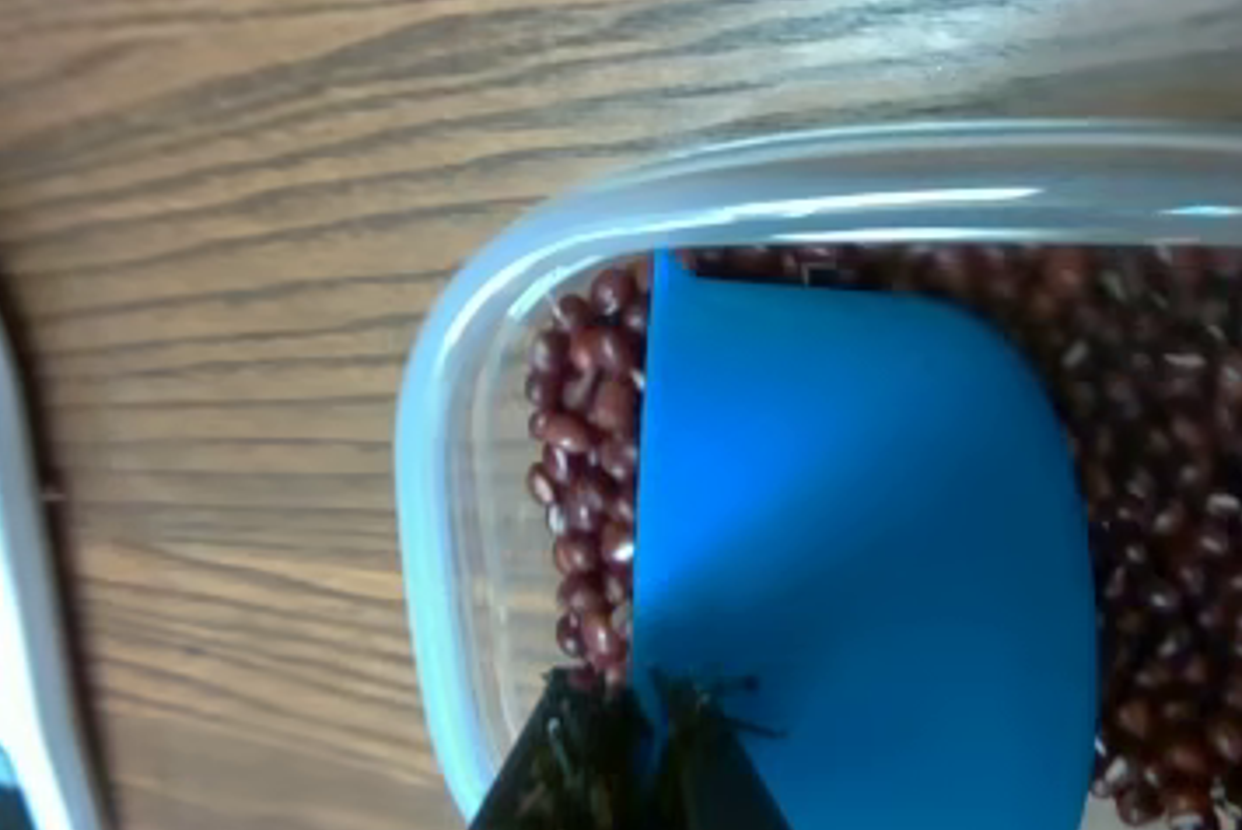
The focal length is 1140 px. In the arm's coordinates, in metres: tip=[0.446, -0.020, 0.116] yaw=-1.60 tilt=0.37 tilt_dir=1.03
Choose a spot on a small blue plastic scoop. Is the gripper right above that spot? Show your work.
Small blue plastic scoop: at (858, 499)
Going straight down, the gripper lands at: (695, 685)
Offset right in the picture ≈ 0.012 m
Offset up in the picture ≈ 0.014 m
Picture right, in the arm's axes = (cos(yaw), sin(yaw)) = (cos(-1.60), sin(-1.60)) = (-0.029, -1.000)
Picture up, in the arm's axes = (-sin(yaw), cos(yaw)) = (1.000, -0.029)
Move = offset right · picture right + offset up · picture up = 0.012 · (-0.029, -1.000) + 0.014 · (1.000, -0.029) = (0.014, -0.012) m
Goal = tip + move = (0.446, -0.020) + (0.014, -0.012) = (0.460, -0.032) m
Length of the move = √(0.014² + (-0.012)²) = 0.018 m
Lined up (within 0.02 m)? 0.018 < 0.02, so yes
